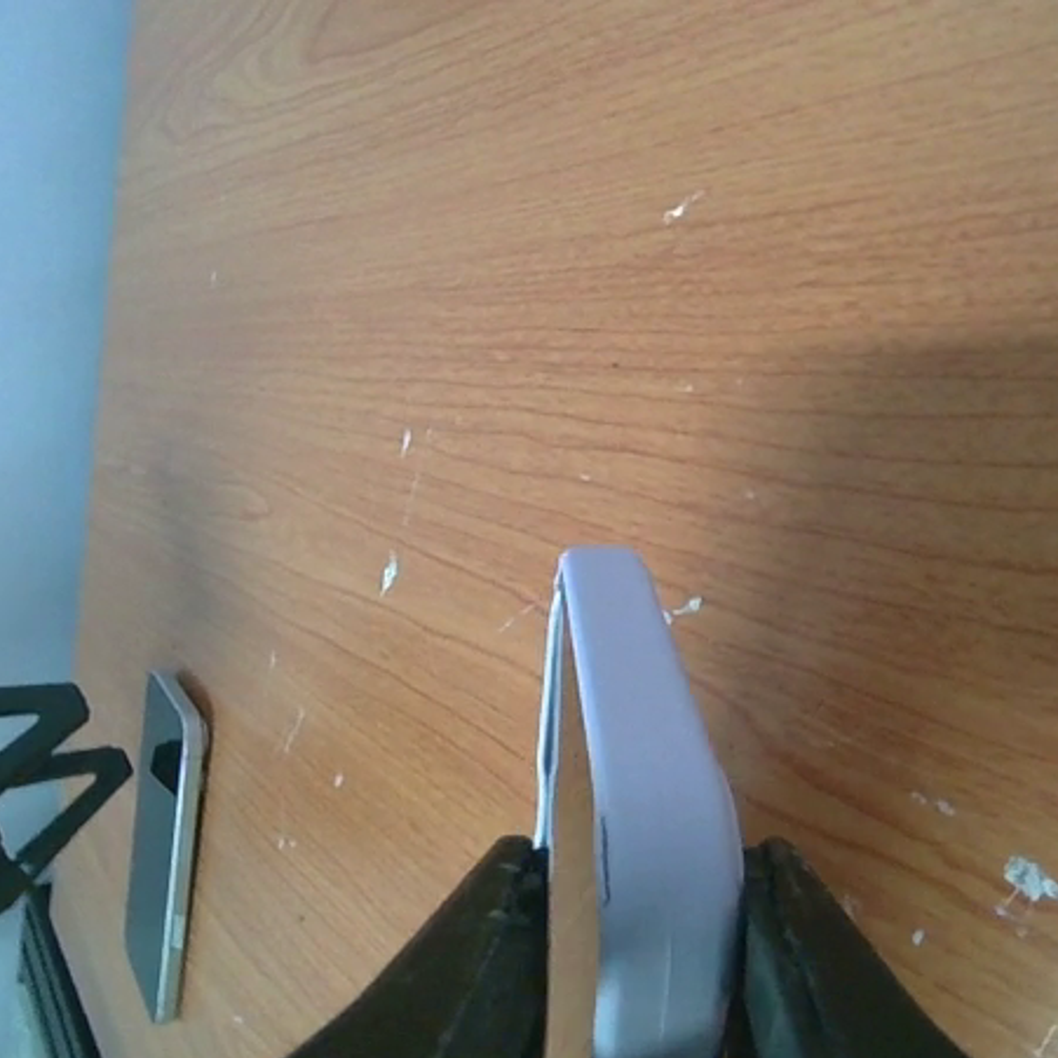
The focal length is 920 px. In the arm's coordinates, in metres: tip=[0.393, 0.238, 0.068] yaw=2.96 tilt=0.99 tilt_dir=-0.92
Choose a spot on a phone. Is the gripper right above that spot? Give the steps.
Phone: pixel (172, 763)
Going straight down, the gripper lands at: (940, 812)
Gap right in the image: about -0.345 m
Gap up in the image: about -0.018 m (as if seen from straight overhead; perspective puts the point's pixel above the landing spot)
Image right, in the arm's axes = (cos(yaw), sin(yaw)) = (cos(2.96), sin(2.96)) = (-0.984, 0.181)
Image up, in the arm's axes = (-sin(yaw), cos(yaw)) = (-0.181, -0.984)
Move = gap right * image right + gap up * image up = -0.345 * (-0.984, 0.181) + (-0.018) * (-0.181, -0.984) = (0.343, -0.045) m
Target = tip + move = (0.393, 0.238) + (0.343, -0.045) = (0.736, 0.193) m
Distance to move = sqrt(0.343^2 + (-0.045)^2) = 0.346 m
Lined up (within 0.02 m)? 0.346 >= 0.02, so no
